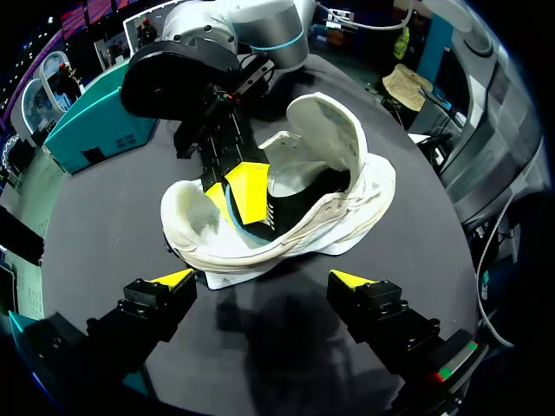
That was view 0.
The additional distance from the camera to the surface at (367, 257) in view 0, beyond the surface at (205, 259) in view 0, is 8.4 cm.
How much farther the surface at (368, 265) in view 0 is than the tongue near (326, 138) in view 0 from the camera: 7.5 cm.
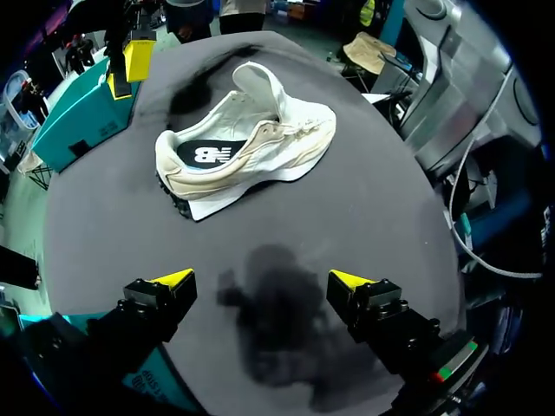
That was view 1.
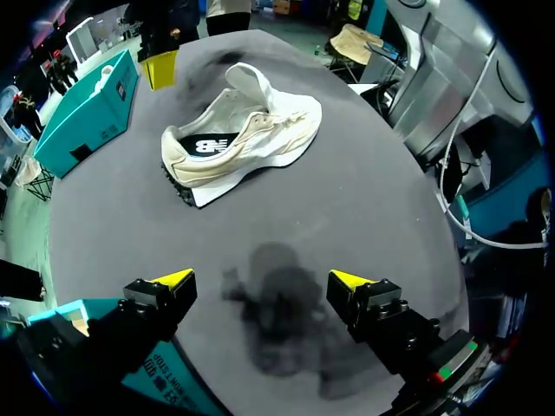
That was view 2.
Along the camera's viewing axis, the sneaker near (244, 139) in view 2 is 20.4 cm out.
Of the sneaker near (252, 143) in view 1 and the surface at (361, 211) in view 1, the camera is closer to the sneaker near (252, 143) in view 1.
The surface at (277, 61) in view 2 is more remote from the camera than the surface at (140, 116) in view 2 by 10.8 cm.
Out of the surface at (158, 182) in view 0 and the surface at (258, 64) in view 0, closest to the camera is the surface at (258, 64) in view 0.
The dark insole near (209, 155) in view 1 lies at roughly 20.5 cm from the camera.
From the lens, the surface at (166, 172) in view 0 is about 26.6 cm away.
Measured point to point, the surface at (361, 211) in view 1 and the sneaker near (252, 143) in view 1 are 19.9 cm apart.
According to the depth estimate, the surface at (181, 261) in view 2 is 23.7 cm from the camera.
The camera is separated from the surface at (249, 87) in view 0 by 12.0 cm.
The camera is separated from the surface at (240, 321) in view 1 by 19.9 cm.
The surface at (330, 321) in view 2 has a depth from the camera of 21.9 cm.
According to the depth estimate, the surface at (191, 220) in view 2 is 25.9 cm from the camera.
